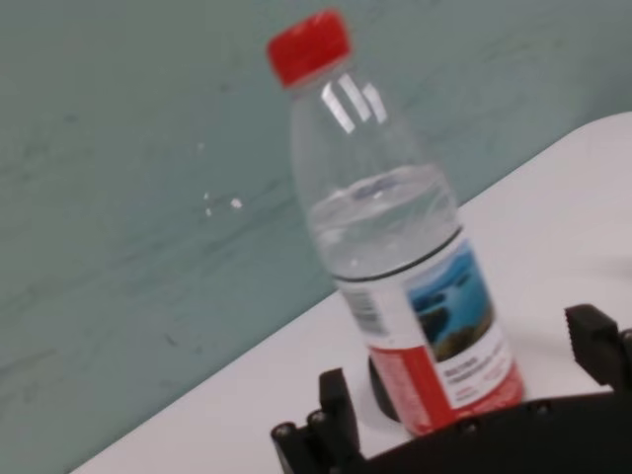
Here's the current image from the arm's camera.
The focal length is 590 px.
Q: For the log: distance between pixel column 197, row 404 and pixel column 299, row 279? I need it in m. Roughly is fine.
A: About 0.15m.
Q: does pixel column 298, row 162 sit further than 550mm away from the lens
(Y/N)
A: N
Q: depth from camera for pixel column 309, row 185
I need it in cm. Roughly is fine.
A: Somewhere near 25cm.
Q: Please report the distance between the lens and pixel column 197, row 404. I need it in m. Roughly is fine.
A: I'd say 0.49m.
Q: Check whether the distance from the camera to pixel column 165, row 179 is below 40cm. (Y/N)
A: N
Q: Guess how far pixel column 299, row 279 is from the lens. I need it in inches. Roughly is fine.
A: 22in.
